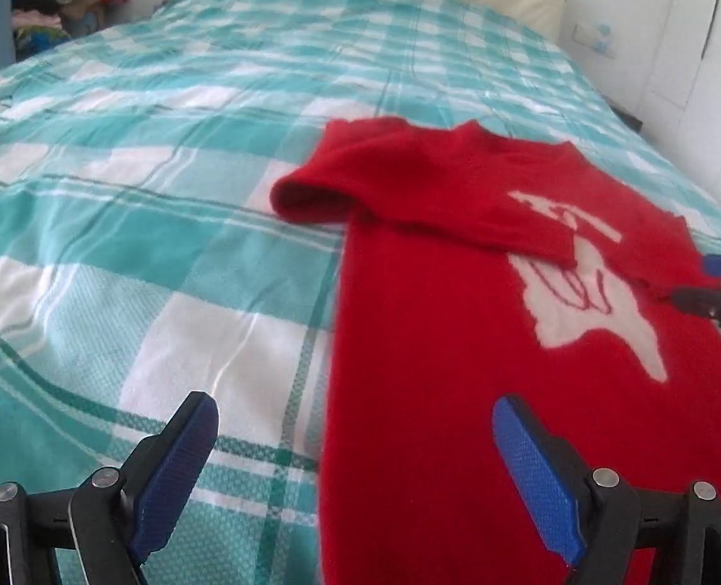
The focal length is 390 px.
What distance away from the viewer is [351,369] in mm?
175

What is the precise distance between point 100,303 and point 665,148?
209.5 centimetres

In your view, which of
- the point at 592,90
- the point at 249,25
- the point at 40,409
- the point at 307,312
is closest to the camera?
the point at 40,409

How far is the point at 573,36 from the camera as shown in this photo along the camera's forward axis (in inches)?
54.05

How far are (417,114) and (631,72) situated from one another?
1.90m

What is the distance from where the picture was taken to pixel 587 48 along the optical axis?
1398mm

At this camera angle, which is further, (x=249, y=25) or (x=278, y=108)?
(x=249, y=25)

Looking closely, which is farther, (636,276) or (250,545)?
(636,276)

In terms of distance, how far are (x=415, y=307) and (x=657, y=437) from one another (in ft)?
0.53

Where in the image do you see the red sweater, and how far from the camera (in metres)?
(484, 377), 0.181 metres

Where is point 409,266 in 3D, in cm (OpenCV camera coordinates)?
(3.0, -1.6, 23.9)

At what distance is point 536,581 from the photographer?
0.11 m

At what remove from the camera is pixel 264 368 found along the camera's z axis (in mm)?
173

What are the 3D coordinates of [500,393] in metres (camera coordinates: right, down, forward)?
(0.067, 0.048, 0.174)

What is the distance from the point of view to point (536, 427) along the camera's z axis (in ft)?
0.30

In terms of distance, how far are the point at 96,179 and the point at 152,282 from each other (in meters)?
0.15

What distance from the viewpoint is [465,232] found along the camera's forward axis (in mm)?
270

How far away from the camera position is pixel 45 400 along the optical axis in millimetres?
131
